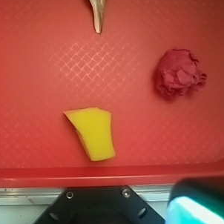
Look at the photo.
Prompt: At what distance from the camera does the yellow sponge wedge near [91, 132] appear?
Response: Around 0.250 metres.

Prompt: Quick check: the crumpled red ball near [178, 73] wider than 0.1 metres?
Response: No.

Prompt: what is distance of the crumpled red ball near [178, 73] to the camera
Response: Around 0.250 metres.

